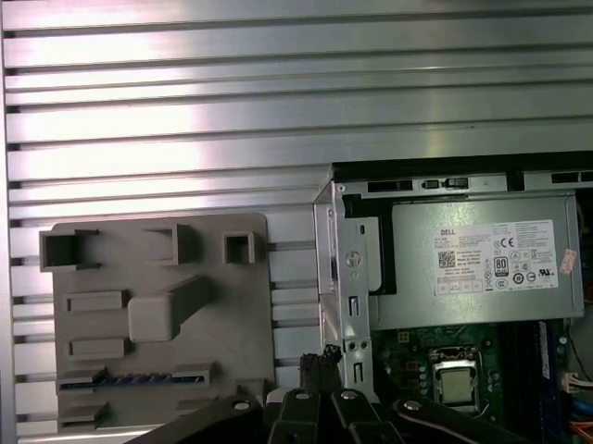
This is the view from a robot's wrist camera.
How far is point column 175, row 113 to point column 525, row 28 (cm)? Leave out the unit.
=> 38.7
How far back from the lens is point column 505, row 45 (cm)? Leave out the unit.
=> 39.2
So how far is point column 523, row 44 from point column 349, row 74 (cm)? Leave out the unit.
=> 19.3
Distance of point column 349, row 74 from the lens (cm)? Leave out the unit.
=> 38.7
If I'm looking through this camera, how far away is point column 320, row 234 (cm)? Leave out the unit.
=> 37.2
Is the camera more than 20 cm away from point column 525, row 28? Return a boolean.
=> true
